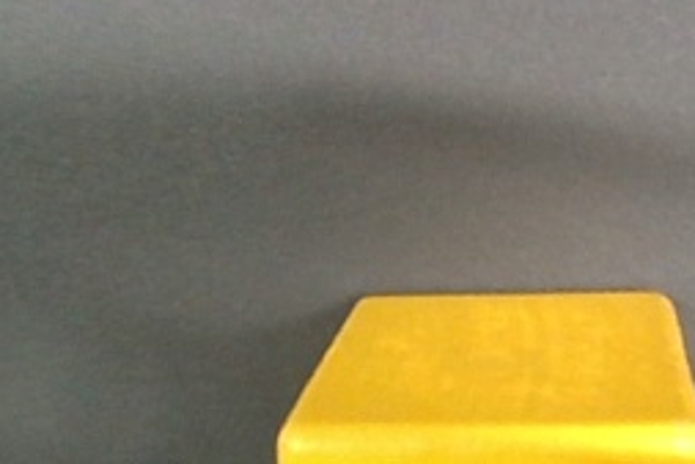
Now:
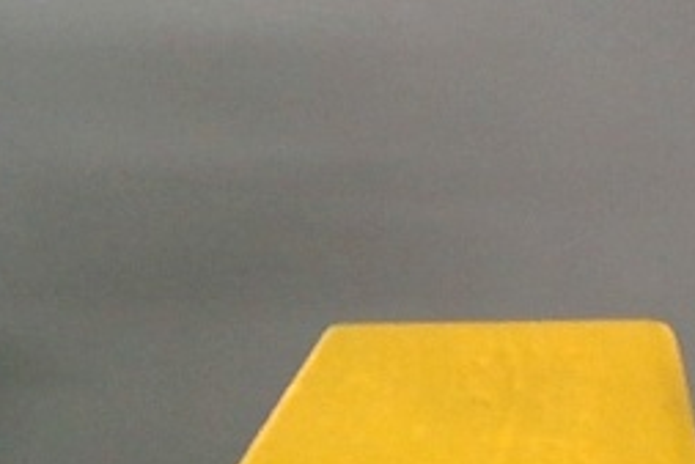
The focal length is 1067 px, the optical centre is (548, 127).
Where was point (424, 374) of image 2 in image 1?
moved
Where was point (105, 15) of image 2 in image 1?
out of view
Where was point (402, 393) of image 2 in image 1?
moved
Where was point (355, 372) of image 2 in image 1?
moved
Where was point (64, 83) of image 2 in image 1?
out of view
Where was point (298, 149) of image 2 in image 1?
out of view
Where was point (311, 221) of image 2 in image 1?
out of view
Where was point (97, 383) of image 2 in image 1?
out of view
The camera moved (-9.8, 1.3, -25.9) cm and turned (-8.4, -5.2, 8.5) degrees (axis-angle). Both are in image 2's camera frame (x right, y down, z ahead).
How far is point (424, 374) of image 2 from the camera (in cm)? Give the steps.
In image 1: it moved, so can't triangulate
Depth by eye ≈ 13.3 cm
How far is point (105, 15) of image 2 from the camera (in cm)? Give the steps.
In image 1: out of view, so can't triangulate
Depth by eye ≈ 43.5 cm
